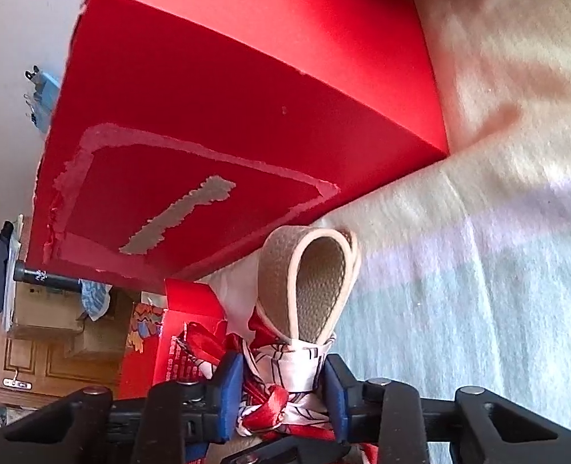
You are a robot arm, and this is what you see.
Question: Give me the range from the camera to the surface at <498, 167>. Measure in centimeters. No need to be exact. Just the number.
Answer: 13

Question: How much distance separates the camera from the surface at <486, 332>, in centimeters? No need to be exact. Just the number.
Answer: 11

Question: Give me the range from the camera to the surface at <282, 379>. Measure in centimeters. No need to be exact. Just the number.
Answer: 12

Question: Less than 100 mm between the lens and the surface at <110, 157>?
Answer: no

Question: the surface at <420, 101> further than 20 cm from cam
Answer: no

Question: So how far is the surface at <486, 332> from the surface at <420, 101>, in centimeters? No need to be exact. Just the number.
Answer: 8

